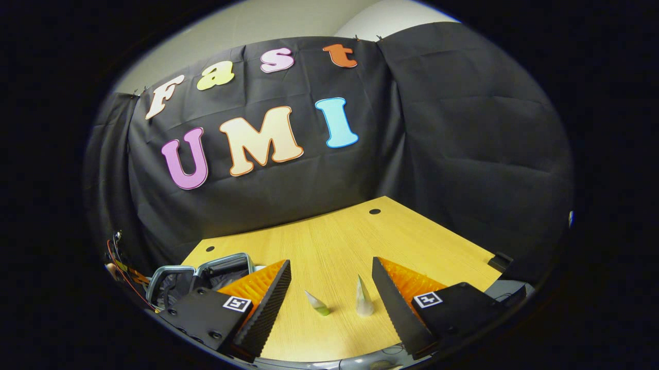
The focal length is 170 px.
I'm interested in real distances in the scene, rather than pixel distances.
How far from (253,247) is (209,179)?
0.429 metres

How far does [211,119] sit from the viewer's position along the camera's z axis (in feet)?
1.955

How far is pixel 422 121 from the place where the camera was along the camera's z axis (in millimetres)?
791

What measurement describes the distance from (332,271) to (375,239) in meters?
0.202

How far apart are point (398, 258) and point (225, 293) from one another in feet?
1.547

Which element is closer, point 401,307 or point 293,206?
point 401,307

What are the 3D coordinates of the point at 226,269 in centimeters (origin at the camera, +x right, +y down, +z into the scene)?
(-36.5, 31.6, 43.6)

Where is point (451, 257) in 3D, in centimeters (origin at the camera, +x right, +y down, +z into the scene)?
(35.7, 22.2, 34.4)

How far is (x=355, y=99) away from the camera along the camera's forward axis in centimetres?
79.1

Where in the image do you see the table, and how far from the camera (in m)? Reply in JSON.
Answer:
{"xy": [330, 241], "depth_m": 0.601}

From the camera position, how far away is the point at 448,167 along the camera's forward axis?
0.736 metres

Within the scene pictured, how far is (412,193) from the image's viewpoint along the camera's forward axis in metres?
1.021

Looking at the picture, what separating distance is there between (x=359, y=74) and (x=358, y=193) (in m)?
0.841

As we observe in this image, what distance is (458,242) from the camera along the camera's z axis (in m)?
0.388

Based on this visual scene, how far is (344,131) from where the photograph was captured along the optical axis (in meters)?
0.806

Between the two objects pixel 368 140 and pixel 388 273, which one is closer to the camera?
pixel 388 273

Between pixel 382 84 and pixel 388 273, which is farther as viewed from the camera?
pixel 382 84

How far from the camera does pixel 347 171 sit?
84.6cm
